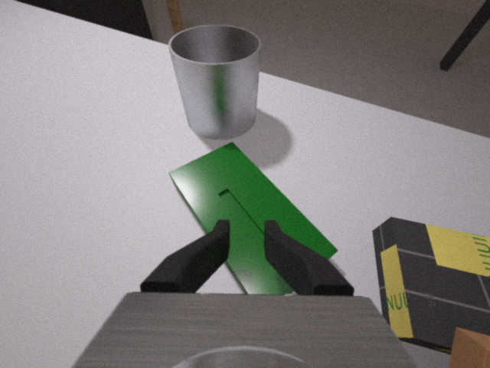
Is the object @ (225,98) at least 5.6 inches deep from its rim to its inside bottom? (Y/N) N.
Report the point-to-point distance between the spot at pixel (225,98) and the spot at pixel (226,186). 4.0 inches.
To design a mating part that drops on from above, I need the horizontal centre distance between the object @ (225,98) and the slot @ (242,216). 7.2 inches.
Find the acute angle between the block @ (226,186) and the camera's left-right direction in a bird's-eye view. 54°.
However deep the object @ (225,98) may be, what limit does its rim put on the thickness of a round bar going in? 3.9 inches.
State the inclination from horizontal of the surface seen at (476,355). 90°.
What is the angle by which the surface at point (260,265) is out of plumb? 90°.
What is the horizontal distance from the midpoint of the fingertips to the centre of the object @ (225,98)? 8.3 inches.
